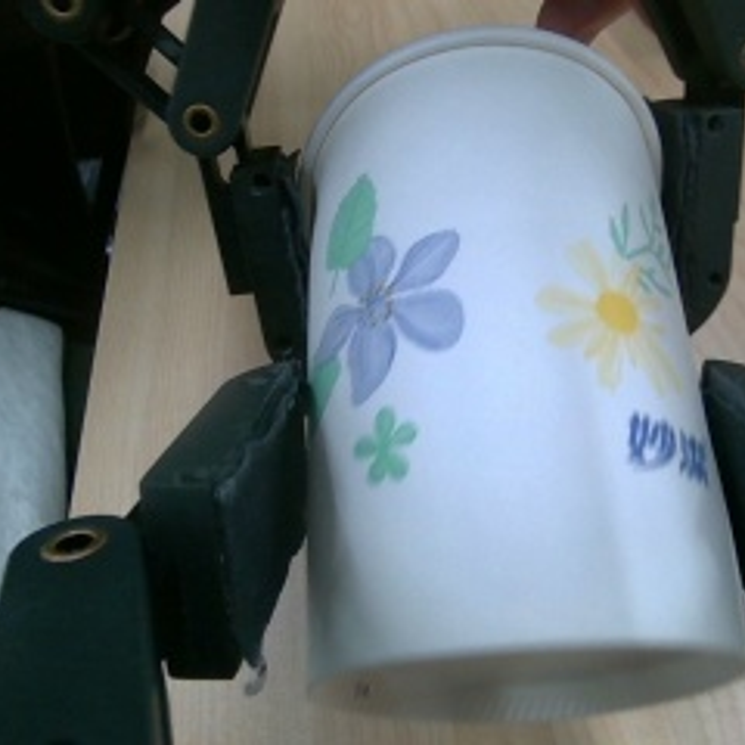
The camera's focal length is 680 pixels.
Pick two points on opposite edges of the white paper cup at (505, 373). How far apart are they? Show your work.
True size ≈ 4.7 cm
Endpoints: (311, 378), (692, 369)
Size in pixels = √((692 - 311)² + (378 - 369)²) = 381 px
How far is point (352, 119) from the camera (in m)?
0.096
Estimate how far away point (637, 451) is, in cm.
7.1
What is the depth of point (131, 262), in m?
0.289
